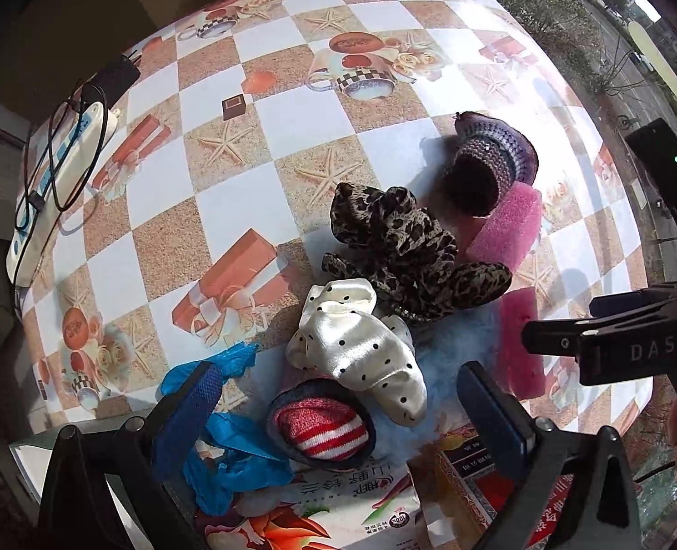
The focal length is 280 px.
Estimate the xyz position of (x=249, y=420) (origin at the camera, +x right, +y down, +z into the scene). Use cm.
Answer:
(-6.4, 10.4, 17.4)

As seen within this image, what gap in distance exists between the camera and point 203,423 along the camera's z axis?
0.085 meters

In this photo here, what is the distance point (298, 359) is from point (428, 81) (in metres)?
0.253

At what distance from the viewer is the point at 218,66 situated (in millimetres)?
198

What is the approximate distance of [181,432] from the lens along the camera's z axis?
70 mm

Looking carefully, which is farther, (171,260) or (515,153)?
(171,260)

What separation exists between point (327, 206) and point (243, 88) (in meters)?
0.140

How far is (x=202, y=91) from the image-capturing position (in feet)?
0.642

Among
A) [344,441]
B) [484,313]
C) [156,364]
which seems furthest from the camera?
[156,364]

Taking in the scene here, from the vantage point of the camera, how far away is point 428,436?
0.152m

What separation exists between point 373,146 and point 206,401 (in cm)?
19.5

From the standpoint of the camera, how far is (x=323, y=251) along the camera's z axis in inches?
7.43

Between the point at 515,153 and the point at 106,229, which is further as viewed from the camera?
the point at 106,229

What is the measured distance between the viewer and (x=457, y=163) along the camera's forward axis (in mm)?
158

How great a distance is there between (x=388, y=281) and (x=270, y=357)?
3.78 inches

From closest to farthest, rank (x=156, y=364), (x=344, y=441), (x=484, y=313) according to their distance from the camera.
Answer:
(x=344, y=441) < (x=484, y=313) < (x=156, y=364)

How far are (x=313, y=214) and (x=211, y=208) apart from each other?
7.7cm

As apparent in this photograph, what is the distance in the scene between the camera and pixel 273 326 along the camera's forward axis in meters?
0.185

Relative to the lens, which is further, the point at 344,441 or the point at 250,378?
the point at 250,378

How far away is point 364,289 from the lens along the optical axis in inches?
5.10

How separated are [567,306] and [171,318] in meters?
0.336

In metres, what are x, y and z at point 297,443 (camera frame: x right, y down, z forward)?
(-0.021, 0.087, 0.125)

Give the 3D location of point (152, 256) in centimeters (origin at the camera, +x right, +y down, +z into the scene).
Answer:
(-14.7, -1.6, 18.6)
